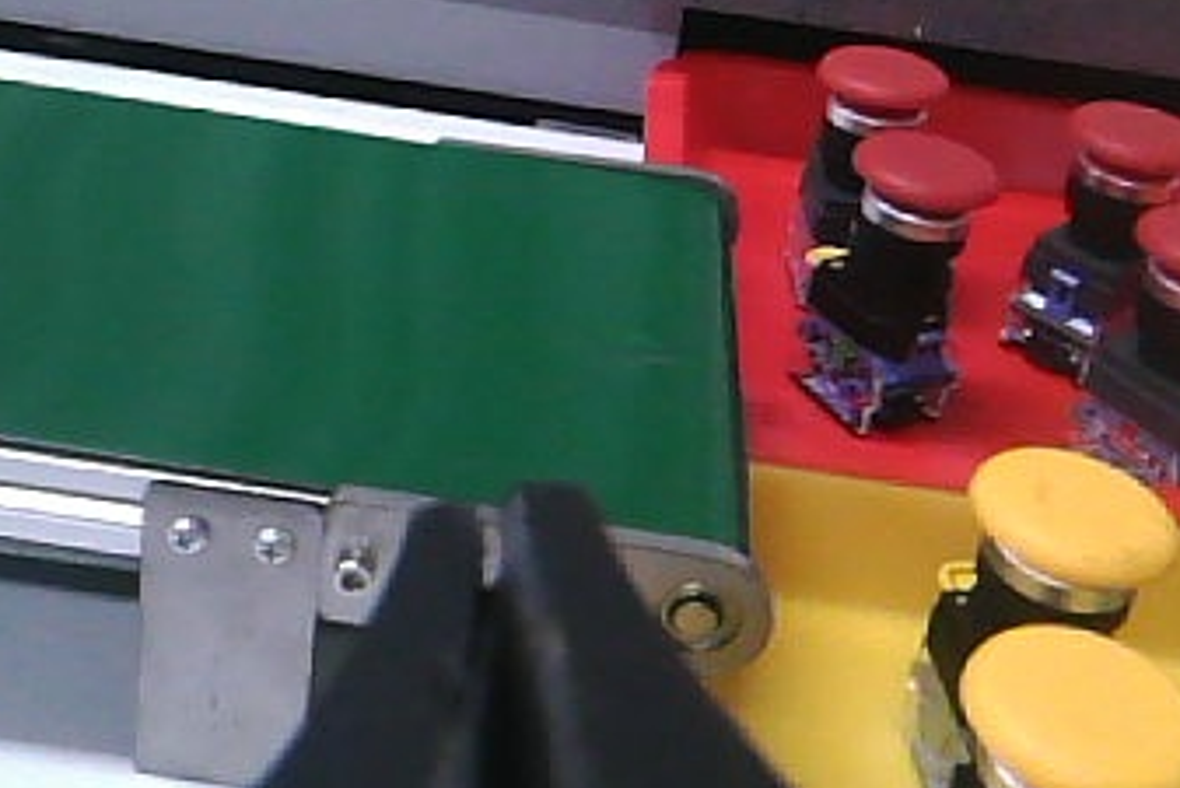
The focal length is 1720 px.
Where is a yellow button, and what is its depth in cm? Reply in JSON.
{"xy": [1073, 709], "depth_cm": 27.3}
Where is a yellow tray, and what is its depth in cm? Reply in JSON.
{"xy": [856, 551], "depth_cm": 40.3}
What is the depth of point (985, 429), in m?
0.477
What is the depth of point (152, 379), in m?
0.336
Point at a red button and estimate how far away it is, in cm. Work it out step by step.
Pixel: (926, 173)
Edges: (859, 173), (996, 173)
Size in pixels = 996 − 859 = 137 px
Physical size ≈ 3.6 cm
Distance from the camera = focal length × physical size / size in pixels = 1720 × 3.6 / 137 = 45.2 cm
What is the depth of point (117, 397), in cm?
32.9
